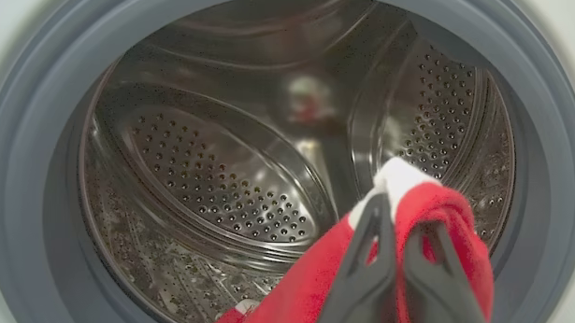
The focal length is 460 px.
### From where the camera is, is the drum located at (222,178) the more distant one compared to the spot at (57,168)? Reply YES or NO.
YES.

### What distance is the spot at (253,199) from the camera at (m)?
Approx. 0.650 metres.

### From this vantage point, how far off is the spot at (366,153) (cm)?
Approx. 59.8 centimetres.

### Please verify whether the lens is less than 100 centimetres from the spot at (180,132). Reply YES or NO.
YES.

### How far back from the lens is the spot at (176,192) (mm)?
Approx. 659 millimetres.

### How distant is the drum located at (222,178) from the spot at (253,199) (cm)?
Approx. 4.9 centimetres.

